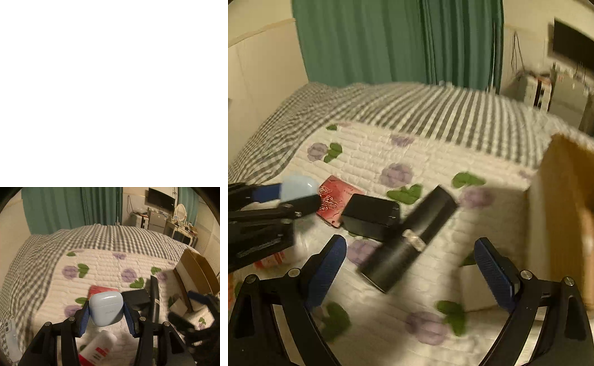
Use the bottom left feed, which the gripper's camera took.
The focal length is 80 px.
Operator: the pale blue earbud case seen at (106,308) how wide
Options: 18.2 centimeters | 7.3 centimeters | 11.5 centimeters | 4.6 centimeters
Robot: 4.6 centimeters
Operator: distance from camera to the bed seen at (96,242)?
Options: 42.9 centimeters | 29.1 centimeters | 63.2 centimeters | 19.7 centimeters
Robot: 29.1 centimeters
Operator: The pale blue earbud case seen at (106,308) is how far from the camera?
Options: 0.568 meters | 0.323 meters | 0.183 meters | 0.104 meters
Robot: 0.104 meters
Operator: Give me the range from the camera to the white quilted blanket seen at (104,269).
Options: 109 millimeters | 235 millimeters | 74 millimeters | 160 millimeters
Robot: 235 millimeters
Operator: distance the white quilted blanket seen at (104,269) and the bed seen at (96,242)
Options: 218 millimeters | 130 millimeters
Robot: 130 millimeters
